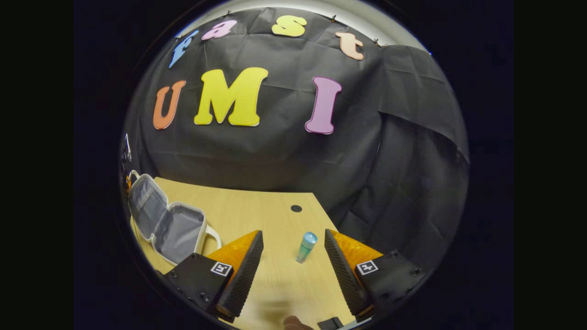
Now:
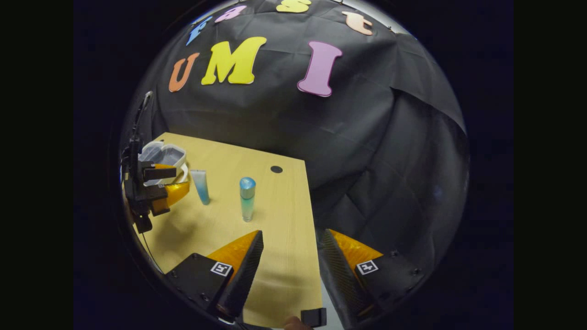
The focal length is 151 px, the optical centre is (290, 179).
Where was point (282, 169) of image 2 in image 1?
[301, 207]
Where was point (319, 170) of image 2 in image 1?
[327, 198]
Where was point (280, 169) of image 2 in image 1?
[300, 208]
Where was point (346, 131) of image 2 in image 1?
[346, 160]
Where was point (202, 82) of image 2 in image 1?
[196, 121]
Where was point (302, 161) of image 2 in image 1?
[311, 193]
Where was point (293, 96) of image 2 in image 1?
[300, 138]
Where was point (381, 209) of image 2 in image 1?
[385, 219]
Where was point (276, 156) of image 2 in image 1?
[290, 195]
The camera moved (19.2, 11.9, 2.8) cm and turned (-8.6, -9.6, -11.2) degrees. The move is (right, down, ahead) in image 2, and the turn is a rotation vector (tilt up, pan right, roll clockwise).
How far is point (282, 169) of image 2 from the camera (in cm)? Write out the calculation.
Same point in image 1: (301, 207)
Lens distortion: small
With the camera's turn undone = (301, 207) rotated by (8.6, 9.6, 11.2) degrees = (323, 189)
Disparity in x = 323 - 282 = 41 px
Pixels from centre = 323 - 290 = 33 px
Depth = (focal length * move right - pixels from centre * move ahead) / disparity = (151 * 19.2 - 33 * 2.8) / 41 = (2899.2 - 92.4) / 41 = 2806.8 / 41 = 68.5 cm
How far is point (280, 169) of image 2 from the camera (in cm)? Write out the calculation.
Same point in image 1: (300, 208)
Lens distortion: small
With the camera's turn undone = (300, 208) rotated by (8.6, 9.6, 11.2) degrees = (322, 189)
Disparity in x = 322 - 280 = 42 px
Pixels from centre = 322 - 290 = 32 px
Depth = (focal length * move right - pixels from centre * move ahead) / disparity = (151 * 19.2 - 32 * 2.8) / 42 = (2899.2 - 89.6) / 42 = 2809.6 / 42 = 66.9 cm
